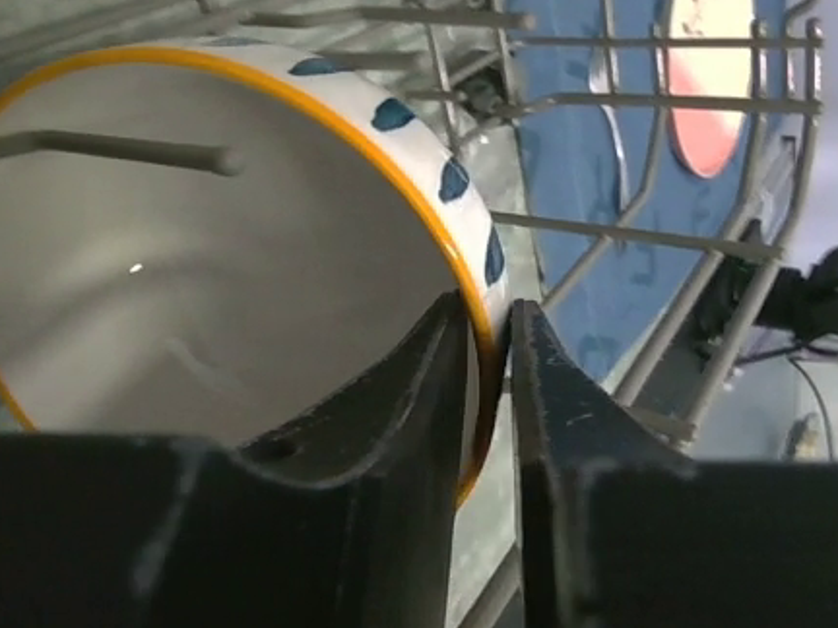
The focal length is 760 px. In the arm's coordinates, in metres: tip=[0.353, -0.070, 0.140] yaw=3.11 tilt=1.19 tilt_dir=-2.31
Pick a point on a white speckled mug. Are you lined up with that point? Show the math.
White speckled mug: pixel (136, 297)
Going straight down, the gripper lands at: (291, 285)
Gap right in the image ≈ -0.018 m
Gap up in the image ≈ -0.005 m
Image right, in the arm's axes = (cos(yaw), sin(yaw)) = (cos(3.11), sin(3.11)) = (-1.000, 0.032)
Image up, in the arm's axes = (-sin(yaw), cos(yaw)) = (-0.032, -1.000)
Move = gap right × image right + gap up × image up = -0.018 × (-1.000, 0.032) + (-0.005) × (-0.032, -1.000) = (0.018, 0.004) m
New position = tip + move = (0.353, -0.070) + (0.018, 0.004) = (0.371, -0.066) m
Distance to move = √(0.018² + 0.004²) = 0.018 m
Lined up (within 0.02 m)? 0.018 < 0.02, so yes
